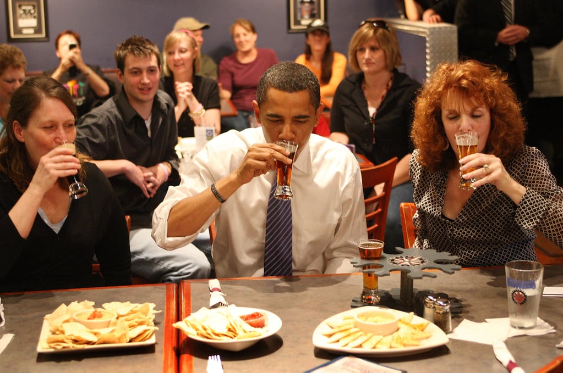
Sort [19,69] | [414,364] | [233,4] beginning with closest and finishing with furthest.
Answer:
[414,364] → [19,69] → [233,4]

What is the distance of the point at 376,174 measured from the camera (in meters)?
3.43

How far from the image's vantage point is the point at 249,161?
7.34 ft

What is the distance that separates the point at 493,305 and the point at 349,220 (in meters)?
0.75

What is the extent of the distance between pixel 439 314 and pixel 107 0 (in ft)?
25.7

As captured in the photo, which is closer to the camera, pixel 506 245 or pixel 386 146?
pixel 506 245

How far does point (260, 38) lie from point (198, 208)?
690 centimetres

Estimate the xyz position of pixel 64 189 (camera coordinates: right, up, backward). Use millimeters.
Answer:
(-835, -11, -2534)

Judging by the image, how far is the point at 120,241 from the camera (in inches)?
105

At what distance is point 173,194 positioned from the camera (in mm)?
2485

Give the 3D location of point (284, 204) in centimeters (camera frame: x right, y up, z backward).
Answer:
(1, -7, -252)

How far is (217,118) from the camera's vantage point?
5883 millimetres

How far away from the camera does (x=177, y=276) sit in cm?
333

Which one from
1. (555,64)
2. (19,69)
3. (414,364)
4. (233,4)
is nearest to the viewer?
(414,364)

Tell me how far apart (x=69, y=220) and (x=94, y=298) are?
19.9 inches

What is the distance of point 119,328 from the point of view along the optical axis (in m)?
1.71

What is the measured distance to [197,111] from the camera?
5.45 meters

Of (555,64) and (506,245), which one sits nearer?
(506,245)

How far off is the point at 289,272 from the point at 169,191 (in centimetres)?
55

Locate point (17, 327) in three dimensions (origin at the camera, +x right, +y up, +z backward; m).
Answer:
(-0.75, -0.40, -1.87)

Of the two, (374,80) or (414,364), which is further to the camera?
(374,80)

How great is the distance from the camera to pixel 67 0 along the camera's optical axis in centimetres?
854

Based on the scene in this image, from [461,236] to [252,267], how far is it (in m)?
0.82
